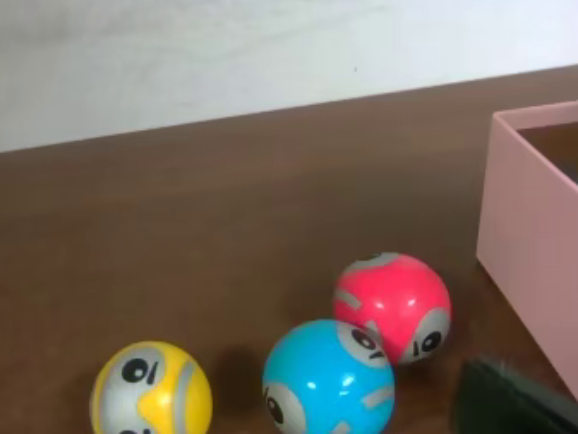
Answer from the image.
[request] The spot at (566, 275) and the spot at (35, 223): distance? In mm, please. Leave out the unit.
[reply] 393
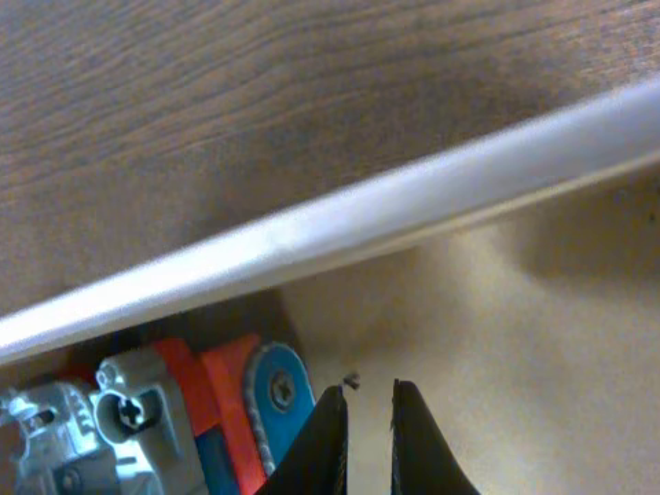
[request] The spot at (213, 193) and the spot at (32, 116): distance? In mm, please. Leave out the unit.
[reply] 113
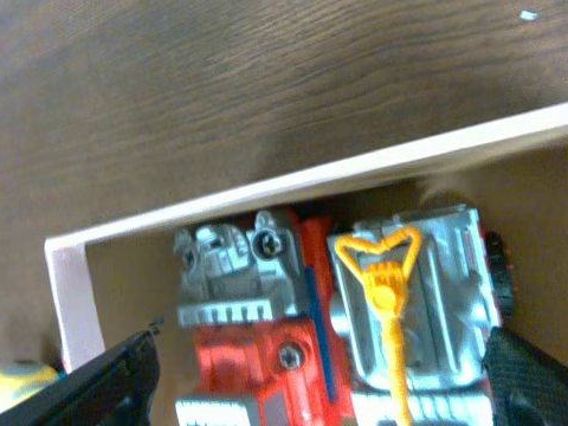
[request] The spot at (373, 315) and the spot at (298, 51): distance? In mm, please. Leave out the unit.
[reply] 146
